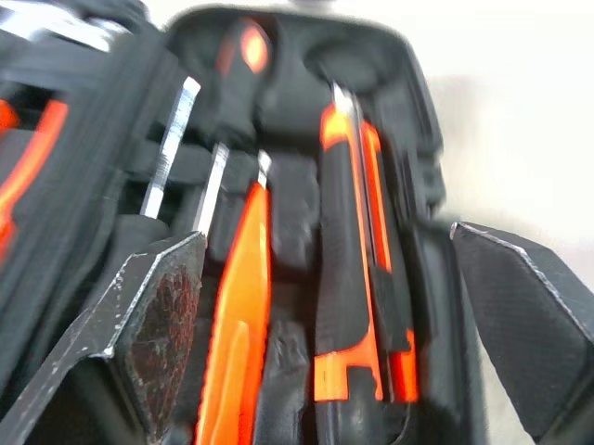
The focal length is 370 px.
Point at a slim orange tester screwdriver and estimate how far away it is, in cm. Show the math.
Location: (236, 314)
Opposite edges: (217, 297), (270, 304)
Apparent size = √((270 − 217)² + (304 − 297)²) = 53 px
Real size ≈ 1.9 cm
Distance = focal length × real size ÷ apparent size = 370 × 1.9 ÷ 53 = 13.3 cm
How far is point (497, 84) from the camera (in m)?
0.222
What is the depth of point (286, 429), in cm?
10.8
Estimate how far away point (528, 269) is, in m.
0.068
